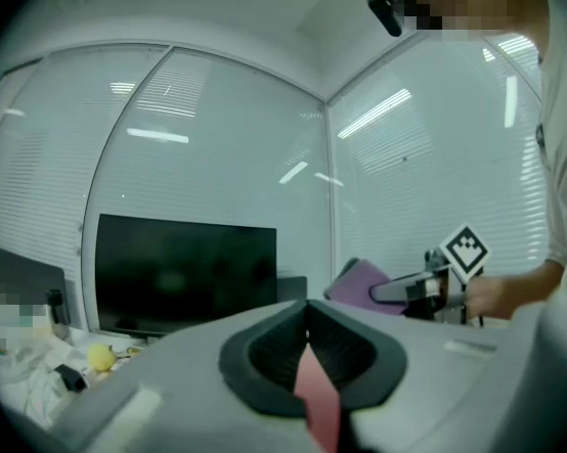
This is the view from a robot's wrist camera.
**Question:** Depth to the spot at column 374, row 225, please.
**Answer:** 0.739 meters

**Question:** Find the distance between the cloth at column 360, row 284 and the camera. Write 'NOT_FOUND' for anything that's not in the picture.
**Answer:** 0.234 meters

